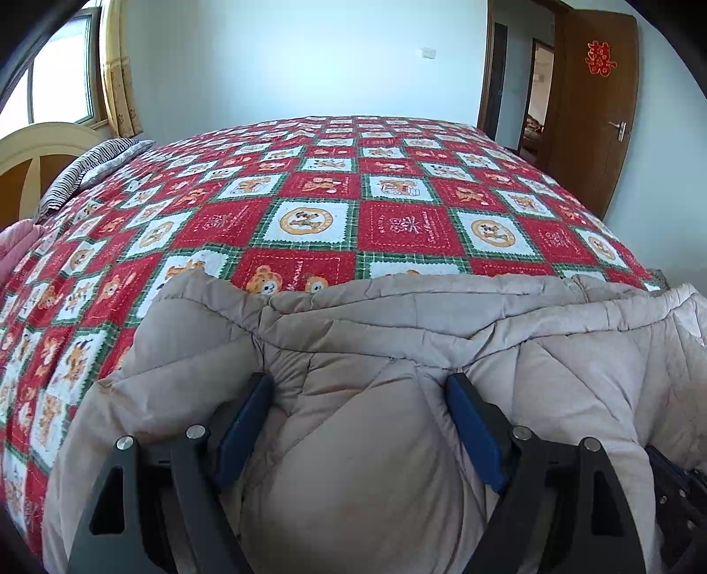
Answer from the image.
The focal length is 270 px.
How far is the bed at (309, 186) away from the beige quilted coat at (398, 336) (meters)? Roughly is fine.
~0.25 m

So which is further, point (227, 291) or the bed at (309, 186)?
It would be the bed at (309, 186).

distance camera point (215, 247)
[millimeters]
Approximately 215 mm.

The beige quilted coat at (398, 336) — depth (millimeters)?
The depth is 117 mm.

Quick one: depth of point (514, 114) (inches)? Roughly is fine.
That's 99 in.

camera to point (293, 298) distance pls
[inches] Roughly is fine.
Somewhere near 5 in.

